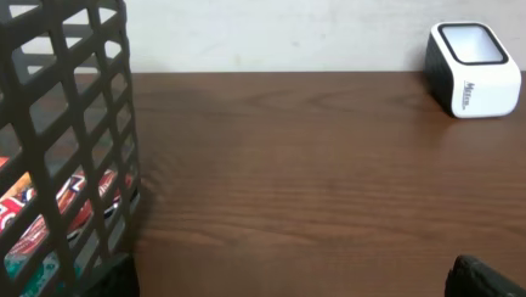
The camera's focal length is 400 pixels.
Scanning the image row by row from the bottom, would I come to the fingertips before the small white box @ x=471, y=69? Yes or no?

Yes.

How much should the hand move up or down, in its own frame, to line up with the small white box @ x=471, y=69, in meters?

Go 0.060 m down.

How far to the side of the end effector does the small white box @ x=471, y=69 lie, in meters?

Roughly 0.213 m right for the small white box.

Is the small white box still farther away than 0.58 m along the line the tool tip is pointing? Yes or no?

no

